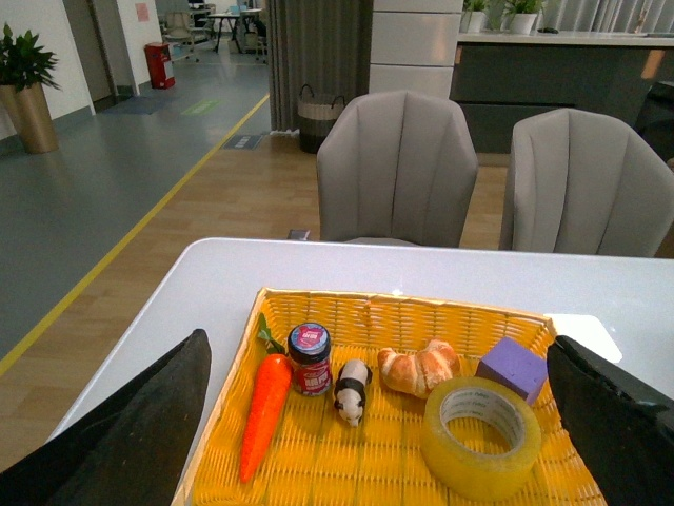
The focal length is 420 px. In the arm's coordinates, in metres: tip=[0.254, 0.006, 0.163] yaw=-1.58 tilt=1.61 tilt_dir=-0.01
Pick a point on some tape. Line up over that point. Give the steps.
Tape: at (481, 436)
Where the gripper would land: below the picture
Gap right in the picture ≈ 0.158 m
Gap up in the picture ≈ 0.228 m
Picture right, in the arm's axes = (cos(yaw), sin(yaw)) = (cos(-1.58), sin(-1.58)) = (-0.009, -1.000)
Picture up, in the arm's axes = (-sin(yaw), cos(yaw)) = (1.000, -0.009)
Move = gap right × picture right + gap up × picture up = 0.158 × (-0.009, -1.000) + 0.228 × (1.000, -0.009) = (0.227, -0.160) m
Target = tip + move = (0.254, 0.006) + (0.227, -0.160) = (0.481, -0.154) m
Length of the move = √(0.227² + (-0.160)²) = 0.278 m
Lined up before moving (within 0.02 m)? 0.278 ≥ 0.02, so no
